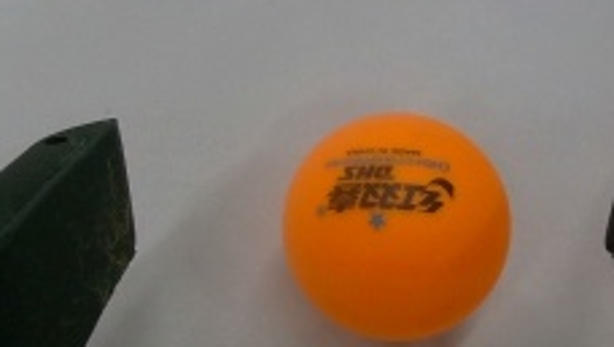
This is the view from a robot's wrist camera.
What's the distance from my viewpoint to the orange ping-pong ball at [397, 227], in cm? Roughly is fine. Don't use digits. Eight centimetres
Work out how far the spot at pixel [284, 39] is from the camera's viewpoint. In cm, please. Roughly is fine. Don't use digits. Fourteen centimetres
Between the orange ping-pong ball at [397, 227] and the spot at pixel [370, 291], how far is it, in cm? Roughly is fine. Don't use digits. One centimetre
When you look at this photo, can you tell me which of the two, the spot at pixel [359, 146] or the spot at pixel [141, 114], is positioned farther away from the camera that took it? The spot at pixel [141, 114]
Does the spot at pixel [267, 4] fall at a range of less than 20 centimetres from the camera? Yes
